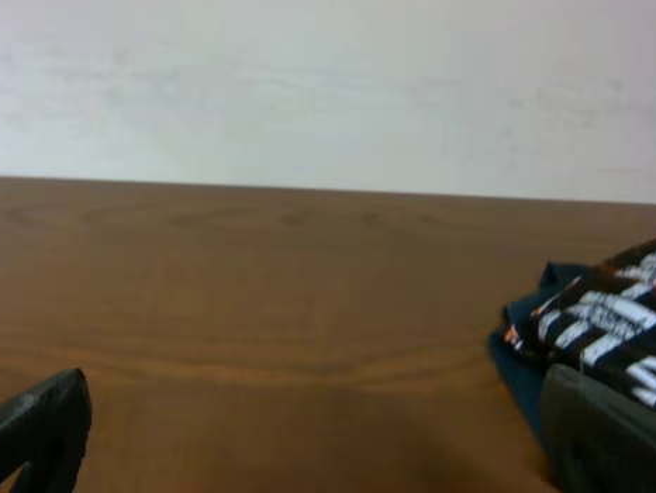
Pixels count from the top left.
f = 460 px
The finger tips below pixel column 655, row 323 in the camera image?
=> yes
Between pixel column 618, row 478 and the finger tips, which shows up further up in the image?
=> the finger tips
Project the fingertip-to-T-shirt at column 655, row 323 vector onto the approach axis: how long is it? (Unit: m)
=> around 0.140 m
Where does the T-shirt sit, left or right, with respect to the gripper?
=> right
